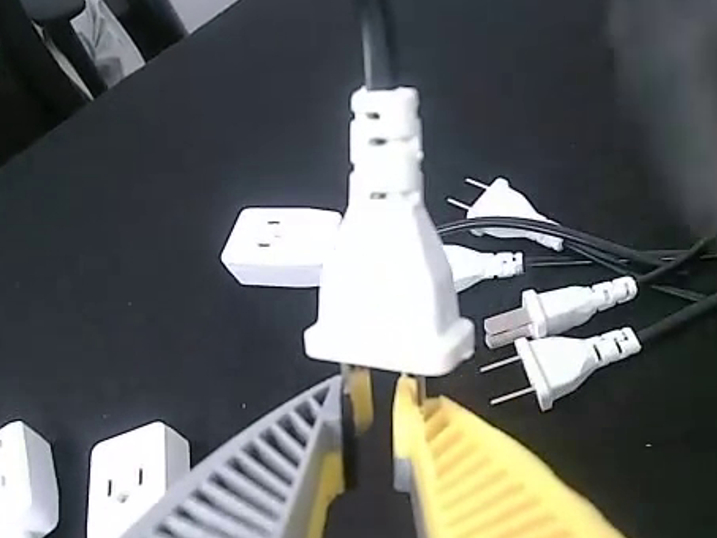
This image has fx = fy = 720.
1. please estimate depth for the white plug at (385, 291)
10.1 cm
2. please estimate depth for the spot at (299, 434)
10.9 cm
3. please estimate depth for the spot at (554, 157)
29.6 cm
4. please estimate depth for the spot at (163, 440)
25.4 cm
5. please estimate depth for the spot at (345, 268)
10.4 cm
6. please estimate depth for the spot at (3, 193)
40.8 cm
